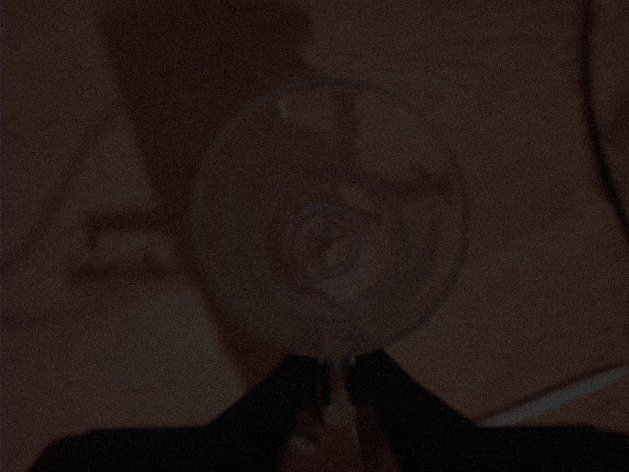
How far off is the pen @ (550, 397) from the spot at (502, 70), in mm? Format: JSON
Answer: {"result_mm": 198}
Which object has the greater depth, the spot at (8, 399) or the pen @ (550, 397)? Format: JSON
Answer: {"result": "pen @ (550, 397)"}
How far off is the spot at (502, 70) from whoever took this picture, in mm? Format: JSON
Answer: {"result_mm": 258}
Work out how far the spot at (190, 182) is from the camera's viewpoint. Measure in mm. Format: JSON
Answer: {"result_mm": 240}
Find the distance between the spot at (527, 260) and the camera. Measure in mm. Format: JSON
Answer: {"result_mm": 268}
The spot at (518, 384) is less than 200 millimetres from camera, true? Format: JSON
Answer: {"result": false}
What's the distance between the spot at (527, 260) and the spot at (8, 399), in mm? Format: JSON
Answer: {"result_mm": 299}
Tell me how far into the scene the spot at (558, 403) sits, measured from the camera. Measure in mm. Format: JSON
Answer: {"result_mm": 274}
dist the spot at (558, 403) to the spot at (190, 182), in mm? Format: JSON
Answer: {"result_mm": 254}
